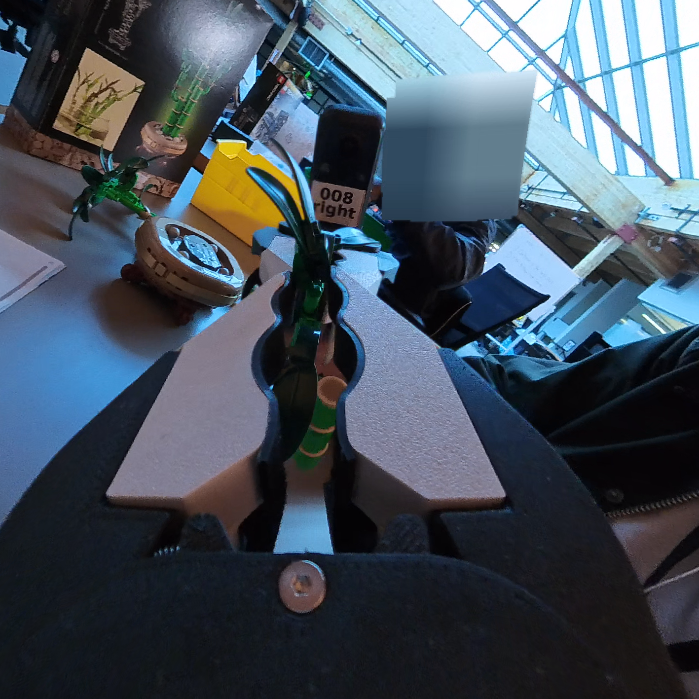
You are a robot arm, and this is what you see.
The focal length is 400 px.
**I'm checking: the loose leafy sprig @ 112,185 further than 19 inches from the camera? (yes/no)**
No

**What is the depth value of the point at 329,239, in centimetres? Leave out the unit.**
14.7

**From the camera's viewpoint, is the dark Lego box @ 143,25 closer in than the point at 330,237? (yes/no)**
No

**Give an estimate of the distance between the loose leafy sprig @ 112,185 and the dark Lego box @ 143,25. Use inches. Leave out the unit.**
6.5

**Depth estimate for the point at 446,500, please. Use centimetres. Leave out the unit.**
6.8

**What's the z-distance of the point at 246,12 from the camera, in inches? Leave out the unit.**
16.0

